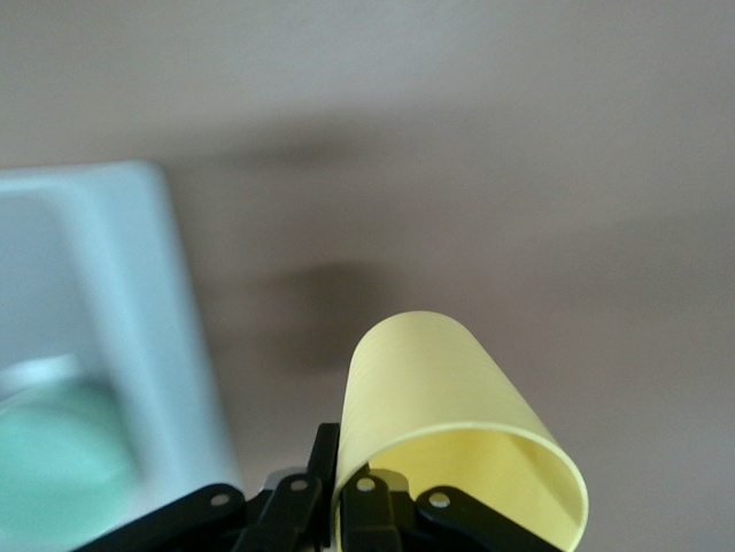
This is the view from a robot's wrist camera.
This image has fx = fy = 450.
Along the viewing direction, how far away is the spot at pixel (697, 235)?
31.9cm
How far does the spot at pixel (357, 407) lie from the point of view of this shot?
14.3cm
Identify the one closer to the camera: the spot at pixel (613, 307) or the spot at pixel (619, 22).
the spot at pixel (619, 22)
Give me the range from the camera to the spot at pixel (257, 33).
24.4cm
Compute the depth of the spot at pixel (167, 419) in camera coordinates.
34.1cm
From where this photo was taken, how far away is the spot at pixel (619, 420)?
38.8cm
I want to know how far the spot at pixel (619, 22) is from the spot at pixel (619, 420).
31.2cm
